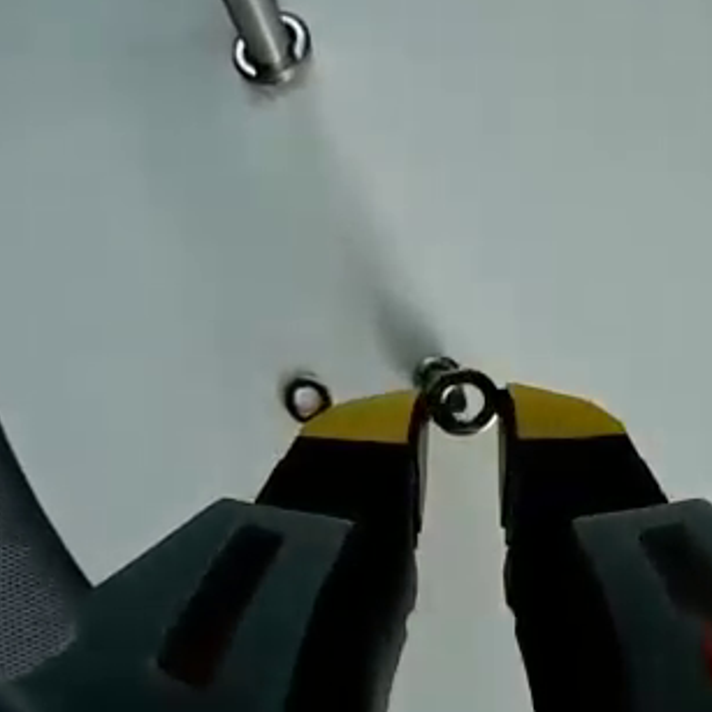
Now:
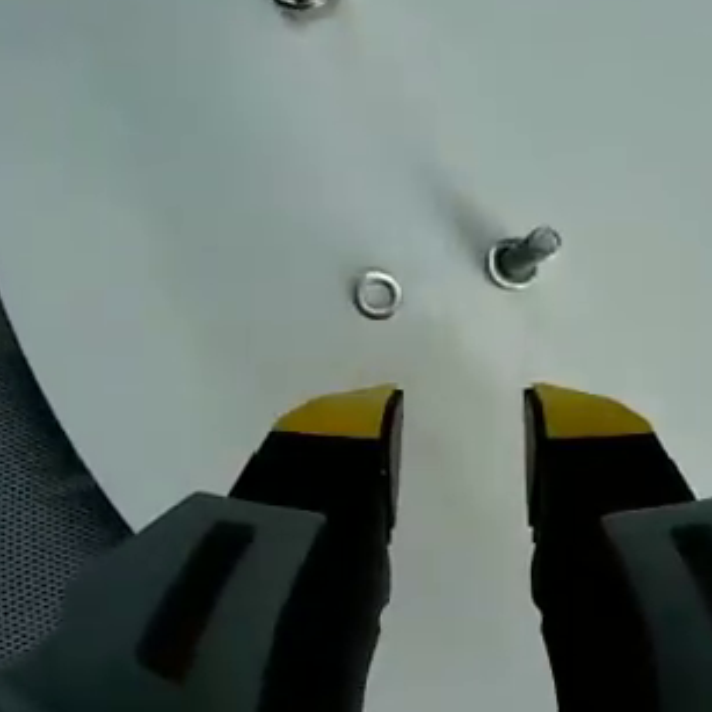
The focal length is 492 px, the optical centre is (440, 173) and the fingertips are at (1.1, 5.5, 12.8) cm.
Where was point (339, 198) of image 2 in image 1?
[278, 292]
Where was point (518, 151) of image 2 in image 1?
[470, 261]
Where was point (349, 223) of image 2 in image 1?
[285, 320]
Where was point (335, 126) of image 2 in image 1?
[282, 215]
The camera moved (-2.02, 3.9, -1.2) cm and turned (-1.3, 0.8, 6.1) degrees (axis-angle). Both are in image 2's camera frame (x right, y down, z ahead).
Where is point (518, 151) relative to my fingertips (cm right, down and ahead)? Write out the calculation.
Match in image 1: (470, 261)
Lens distortion: small
Corrected for the turn = (470, 261) rotated by (1.3, -0.8, -6.1) degrees = (472, 246)
Disparity in y = 246 - 151 = 95 px
Pixels from centre = 246 - 173 = 73 px
Depth = (focal length * move down - pixels from centre * move ahead) / disparity = (492 * 3.9 - 73 * (-1.2)) / 95 = (1918.8 - (-87.6)) / 95 = 2006.4 / 95 = 21.1 cm
Right of the camera = (x - centre x) * depth / focal length = (518 - 440) * 21.1 / 492 = 3.3 cm
Down from the camera = (y - centre y) * depth / focal length = (151 - 173) * 21.1 / 492 = -0.9 cm
Offset = (right, down, depth) - fingertips = (3.3, -0.9, 21.1) - (1.1, 5.5, 12.8) = (2.2, -6.4, 8.3) cm
Between the fingers? no
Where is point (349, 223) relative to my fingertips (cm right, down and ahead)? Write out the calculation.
Match in image 1: (285, 320)
Lens distortion: too large to triangulate
Depth ≈ 19.2 cm
Right of the camera = (x - centre x) * depth / focal length = (349 - 440) * 19.2 / 492 = -3.6 cm
Down from the camera = (y - centre y) * depth / focal length = (223 - 173) * 19.2 / 492 = 2.0 cm
Offset = (right, down, depth) - fingertips = (-3.6, 2.0, 19.2) - (1.1, 5.5, 12.8) = (-4.7, -3.5, 6.4) cm
Between the fingers? no
